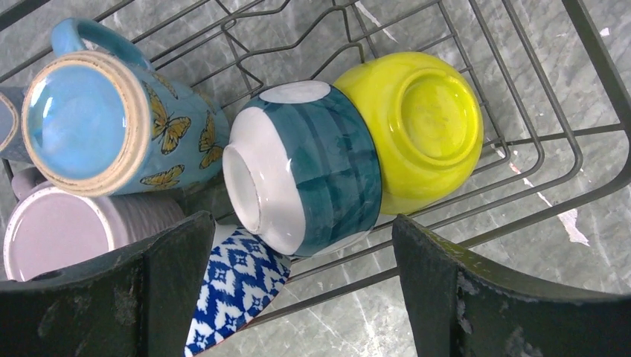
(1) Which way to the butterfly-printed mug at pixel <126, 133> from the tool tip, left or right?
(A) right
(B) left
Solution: B
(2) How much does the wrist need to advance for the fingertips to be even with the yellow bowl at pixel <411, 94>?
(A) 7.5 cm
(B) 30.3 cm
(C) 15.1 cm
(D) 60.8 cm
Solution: A
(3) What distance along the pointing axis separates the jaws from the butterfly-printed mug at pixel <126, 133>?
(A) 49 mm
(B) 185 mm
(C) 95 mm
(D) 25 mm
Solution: A
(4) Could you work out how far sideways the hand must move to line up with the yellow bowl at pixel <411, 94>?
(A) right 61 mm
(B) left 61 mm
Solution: A
